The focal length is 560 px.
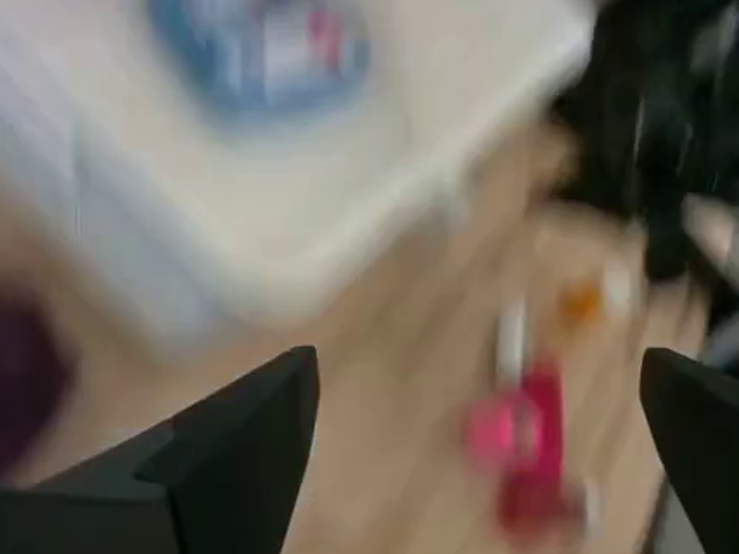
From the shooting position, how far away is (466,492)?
0.482 metres

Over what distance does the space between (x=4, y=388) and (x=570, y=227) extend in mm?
555

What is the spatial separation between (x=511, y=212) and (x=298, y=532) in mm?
385

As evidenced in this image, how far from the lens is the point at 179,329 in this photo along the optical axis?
41.7 centimetres

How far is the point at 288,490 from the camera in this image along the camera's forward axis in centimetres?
9.3

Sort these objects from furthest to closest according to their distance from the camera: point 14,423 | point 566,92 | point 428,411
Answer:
point 566,92, point 428,411, point 14,423

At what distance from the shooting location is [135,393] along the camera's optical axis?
1.294 ft

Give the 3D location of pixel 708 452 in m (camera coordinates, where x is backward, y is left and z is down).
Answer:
(-0.079, -0.051, 0.027)

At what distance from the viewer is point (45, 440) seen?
14.37 inches

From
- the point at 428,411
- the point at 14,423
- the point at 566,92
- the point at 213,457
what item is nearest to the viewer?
the point at 213,457

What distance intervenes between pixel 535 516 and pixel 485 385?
12.4 centimetres

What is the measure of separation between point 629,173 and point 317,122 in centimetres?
27.5

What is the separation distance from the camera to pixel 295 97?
486 mm

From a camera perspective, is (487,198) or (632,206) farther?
(487,198)

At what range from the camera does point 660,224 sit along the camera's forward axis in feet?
1.213

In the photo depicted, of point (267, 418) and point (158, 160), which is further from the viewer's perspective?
point (158, 160)

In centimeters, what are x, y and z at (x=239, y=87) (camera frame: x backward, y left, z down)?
(-45.9, 10.2, -15.1)

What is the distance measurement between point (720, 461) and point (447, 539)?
0.429m

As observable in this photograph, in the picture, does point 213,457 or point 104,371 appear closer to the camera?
point 213,457

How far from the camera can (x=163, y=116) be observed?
1.478 ft

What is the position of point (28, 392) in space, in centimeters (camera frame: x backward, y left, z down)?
(-36.7, 20.8, 7.1)

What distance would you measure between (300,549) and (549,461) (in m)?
0.229

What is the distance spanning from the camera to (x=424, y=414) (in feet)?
1.597
